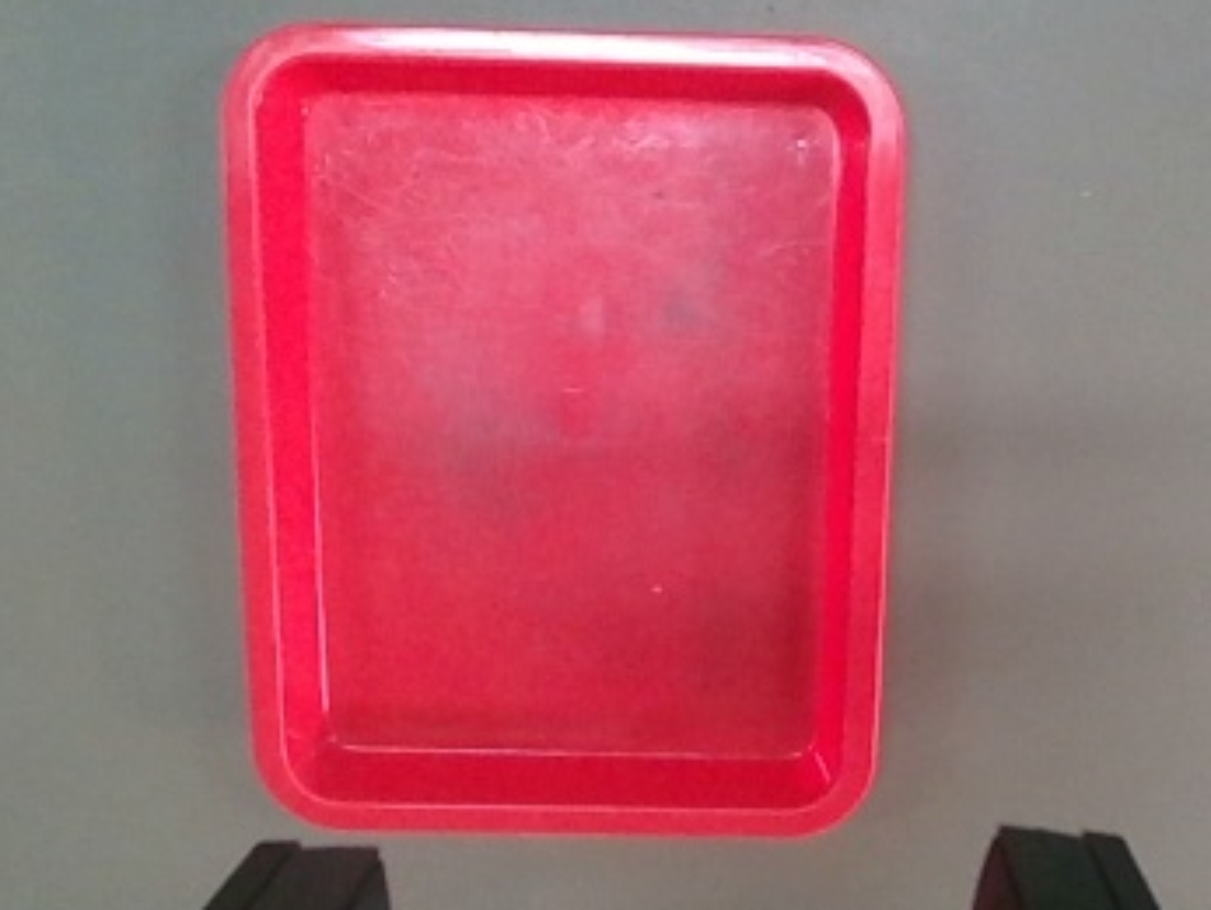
Is the breadth of the red tray smaller than 10 cm? (yes/no) no
